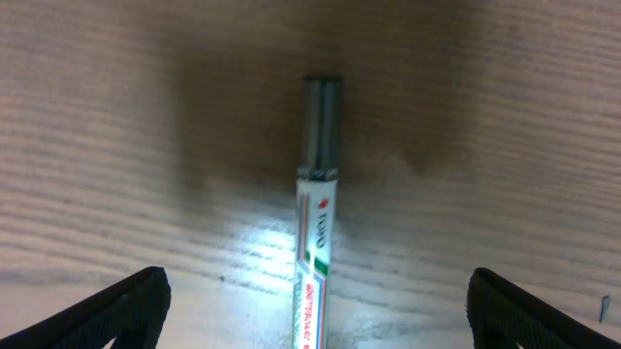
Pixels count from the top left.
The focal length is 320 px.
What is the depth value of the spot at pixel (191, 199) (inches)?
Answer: 5.2 inches
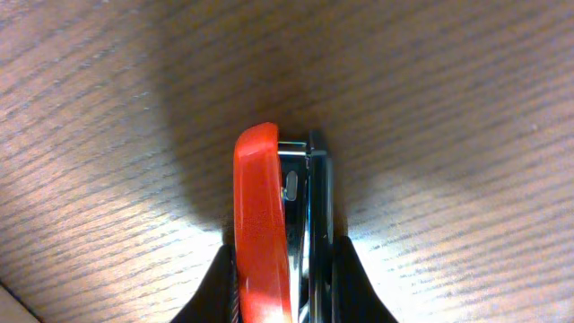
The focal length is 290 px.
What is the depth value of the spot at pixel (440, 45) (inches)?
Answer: 2.9 inches
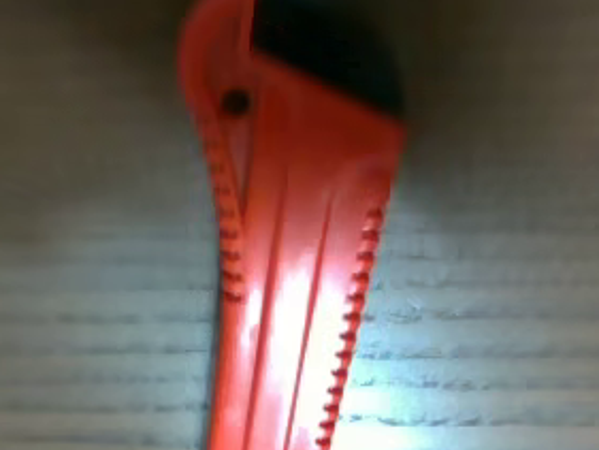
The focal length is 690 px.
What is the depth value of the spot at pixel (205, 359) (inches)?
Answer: 5.6 inches
